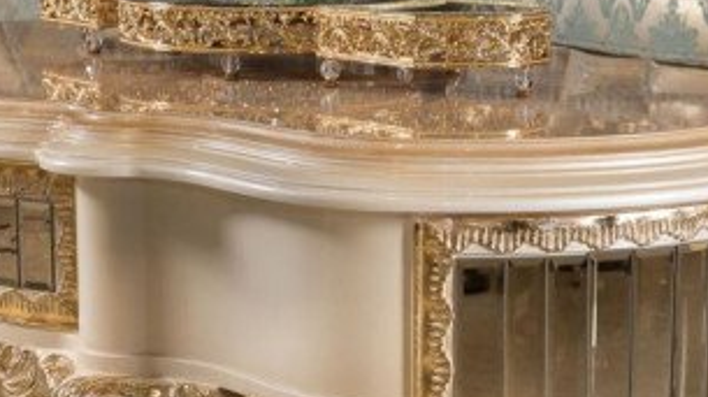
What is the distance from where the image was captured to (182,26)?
2162 millimetres

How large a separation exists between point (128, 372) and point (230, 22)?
0.53m

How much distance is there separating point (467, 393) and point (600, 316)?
14 cm

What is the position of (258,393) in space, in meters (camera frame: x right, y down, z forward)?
(-0.09, 0.19, 1.69)

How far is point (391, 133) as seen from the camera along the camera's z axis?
163cm

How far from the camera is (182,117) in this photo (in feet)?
5.74

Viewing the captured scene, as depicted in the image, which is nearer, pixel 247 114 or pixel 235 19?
pixel 247 114

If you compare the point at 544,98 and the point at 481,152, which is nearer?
the point at 481,152

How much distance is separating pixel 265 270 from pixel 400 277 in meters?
0.16

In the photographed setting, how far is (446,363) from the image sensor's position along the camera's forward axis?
5.08ft

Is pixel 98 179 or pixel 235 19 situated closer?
pixel 98 179

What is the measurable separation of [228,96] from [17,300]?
1.05ft

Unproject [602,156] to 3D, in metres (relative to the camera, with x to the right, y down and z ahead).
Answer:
(0.22, -0.04, 1.55)

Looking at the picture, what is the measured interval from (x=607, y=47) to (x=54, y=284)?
227 centimetres

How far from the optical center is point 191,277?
5.75 ft

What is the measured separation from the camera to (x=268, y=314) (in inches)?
65.5

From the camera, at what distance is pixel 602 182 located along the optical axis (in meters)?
1.53

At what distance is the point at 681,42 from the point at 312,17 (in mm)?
1738

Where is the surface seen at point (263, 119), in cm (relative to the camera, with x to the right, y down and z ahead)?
(-9, -8, 172)

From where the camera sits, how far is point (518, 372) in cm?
155

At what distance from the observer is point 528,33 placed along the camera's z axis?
1976 mm
